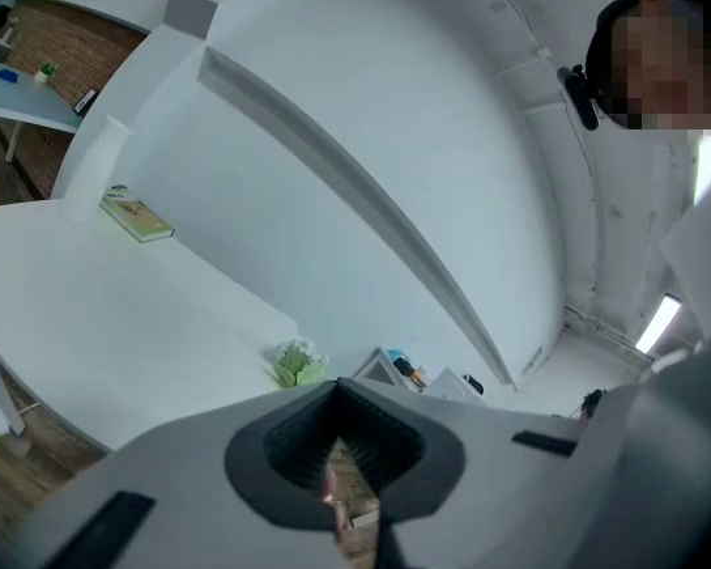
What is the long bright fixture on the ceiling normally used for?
It is used to light up the room.
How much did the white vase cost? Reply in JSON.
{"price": null, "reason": "The price can't be told from the photo."}
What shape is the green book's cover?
Rectangular.
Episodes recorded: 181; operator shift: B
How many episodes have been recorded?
181 episodes
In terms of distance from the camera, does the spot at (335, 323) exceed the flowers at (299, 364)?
Yes
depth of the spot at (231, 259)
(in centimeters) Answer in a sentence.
The spot at (231, 259) lies at roughly 95.9 cm from the camera.
